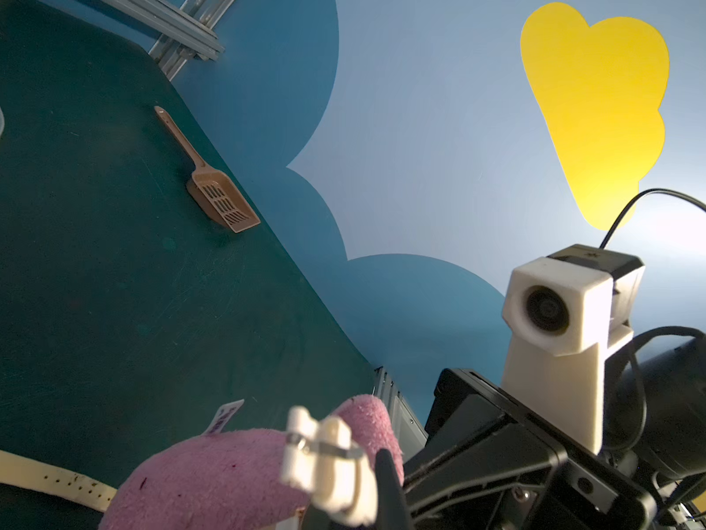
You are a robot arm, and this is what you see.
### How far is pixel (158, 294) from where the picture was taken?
Roughly 0.327 m.

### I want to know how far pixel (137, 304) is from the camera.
Roughly 0.304 m.

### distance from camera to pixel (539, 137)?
Roughly 0.498 m.

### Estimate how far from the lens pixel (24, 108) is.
Roughly 0.320 m.

